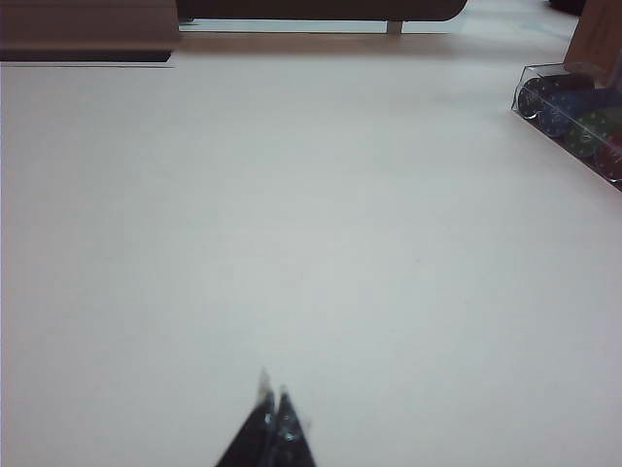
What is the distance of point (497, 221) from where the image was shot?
1.092 feet

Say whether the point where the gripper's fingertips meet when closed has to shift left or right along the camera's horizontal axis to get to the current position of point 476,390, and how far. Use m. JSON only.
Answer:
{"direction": "right", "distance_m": 0.089}

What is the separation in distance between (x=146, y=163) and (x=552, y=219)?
334 mm

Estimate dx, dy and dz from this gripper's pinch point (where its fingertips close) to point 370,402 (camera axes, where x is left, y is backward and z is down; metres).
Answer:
(-0.035, -0.122, 0.046)

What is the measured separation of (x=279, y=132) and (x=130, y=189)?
0.153 meters

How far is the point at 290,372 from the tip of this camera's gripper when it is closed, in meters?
0.138

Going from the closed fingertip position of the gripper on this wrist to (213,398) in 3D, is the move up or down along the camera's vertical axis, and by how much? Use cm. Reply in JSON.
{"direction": "down", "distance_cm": 4.4}

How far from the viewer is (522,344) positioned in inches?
9.69

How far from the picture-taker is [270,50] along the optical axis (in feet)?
2.063

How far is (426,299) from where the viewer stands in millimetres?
271

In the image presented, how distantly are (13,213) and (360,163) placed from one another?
275 millimetres

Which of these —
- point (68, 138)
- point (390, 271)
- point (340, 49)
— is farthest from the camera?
point (340, 49)

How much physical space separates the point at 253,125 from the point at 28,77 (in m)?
0.307

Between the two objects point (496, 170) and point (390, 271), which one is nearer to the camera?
point (390, 271)

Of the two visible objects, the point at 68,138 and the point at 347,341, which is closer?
the point at 347,341

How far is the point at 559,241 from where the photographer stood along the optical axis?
31.6cm

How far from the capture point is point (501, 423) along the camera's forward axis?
0.210 metres

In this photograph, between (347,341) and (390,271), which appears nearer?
(347,341)

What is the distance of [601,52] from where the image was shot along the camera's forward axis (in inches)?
20.98

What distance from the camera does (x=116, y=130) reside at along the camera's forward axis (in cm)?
43.2

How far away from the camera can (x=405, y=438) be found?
0.204 metres

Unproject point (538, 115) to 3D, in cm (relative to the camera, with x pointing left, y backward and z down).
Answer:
(-22.3, -44.6, -11.7)

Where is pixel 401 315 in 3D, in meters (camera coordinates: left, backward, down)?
(-0.050, -0.260, 0.049)

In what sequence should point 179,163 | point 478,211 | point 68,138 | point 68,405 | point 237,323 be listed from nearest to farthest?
point 68,405 → point 237,323 → point 478,211 → point 179,163 → point 68,138

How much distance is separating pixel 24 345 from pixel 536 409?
0.266m

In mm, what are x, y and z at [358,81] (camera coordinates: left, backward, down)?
(-51, -546, -186)

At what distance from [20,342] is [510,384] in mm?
260
